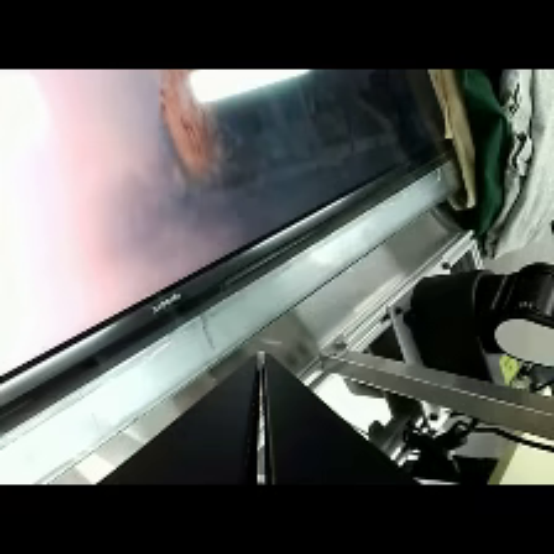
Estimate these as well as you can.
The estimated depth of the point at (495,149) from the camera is 781 millimetres.
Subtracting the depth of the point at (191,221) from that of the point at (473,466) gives 231 millimetres.
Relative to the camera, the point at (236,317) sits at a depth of 482 millimetres.
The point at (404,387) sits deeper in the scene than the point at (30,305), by 80 millimetres.
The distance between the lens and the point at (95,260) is 402 millimetres.
